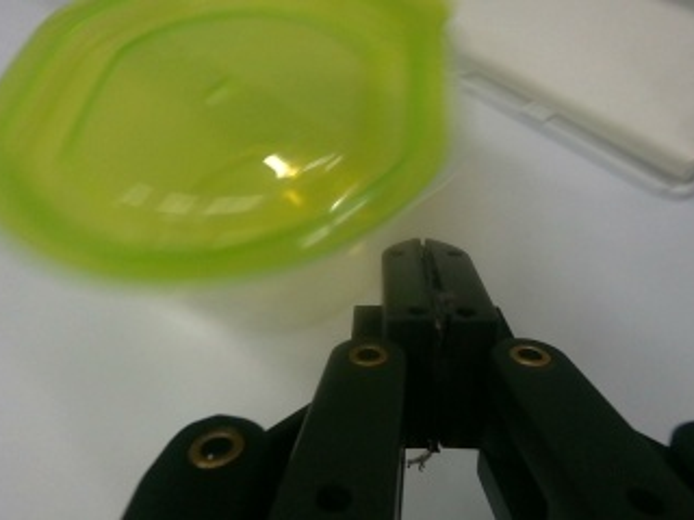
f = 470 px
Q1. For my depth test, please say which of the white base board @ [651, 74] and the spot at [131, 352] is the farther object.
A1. white base board @ [651, 74]

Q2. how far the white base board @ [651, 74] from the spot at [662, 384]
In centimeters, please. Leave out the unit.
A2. 11.5

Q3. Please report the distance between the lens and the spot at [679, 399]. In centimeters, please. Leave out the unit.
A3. 12.3

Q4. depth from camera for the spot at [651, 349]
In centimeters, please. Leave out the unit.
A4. 13.0

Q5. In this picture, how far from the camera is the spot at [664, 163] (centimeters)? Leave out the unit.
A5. 14.7

